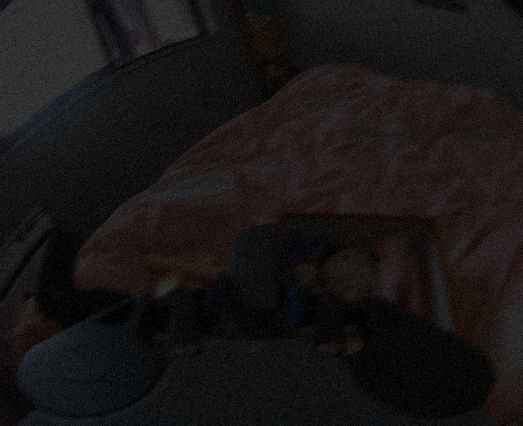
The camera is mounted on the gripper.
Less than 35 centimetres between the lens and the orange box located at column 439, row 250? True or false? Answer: true
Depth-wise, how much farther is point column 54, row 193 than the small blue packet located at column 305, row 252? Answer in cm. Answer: 65.9
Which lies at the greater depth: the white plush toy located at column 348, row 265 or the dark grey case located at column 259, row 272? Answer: white plush toy
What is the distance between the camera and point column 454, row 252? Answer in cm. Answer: 29.5
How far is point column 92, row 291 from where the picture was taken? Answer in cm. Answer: 17.7
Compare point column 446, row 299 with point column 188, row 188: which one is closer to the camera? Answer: point column 446, row 299
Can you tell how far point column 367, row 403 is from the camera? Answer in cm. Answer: 3.6
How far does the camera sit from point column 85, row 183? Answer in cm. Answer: 114.4
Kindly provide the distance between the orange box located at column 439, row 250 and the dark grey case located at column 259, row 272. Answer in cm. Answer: 23.8
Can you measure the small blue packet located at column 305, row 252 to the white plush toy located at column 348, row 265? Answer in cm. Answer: 6.4
